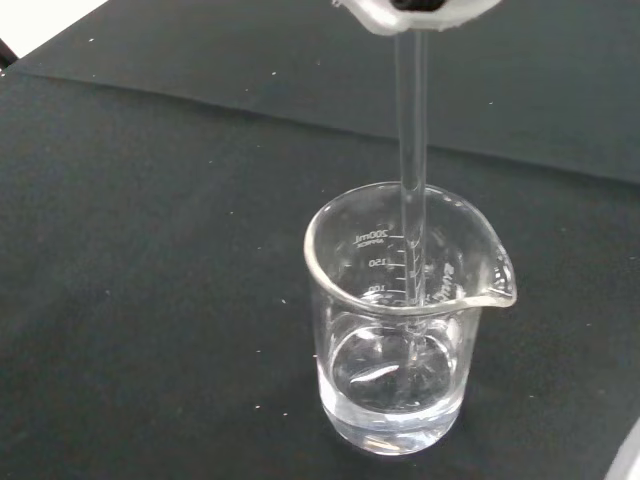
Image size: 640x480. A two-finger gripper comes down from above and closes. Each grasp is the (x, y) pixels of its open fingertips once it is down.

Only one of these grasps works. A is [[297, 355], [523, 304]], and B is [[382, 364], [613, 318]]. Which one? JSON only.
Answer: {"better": "A", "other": "finger_hits_object"}

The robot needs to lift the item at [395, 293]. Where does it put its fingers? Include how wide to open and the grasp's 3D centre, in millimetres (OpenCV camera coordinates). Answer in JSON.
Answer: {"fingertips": [[290, 297], [524, 314]], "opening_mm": 90, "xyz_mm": [32, 25, 238]}

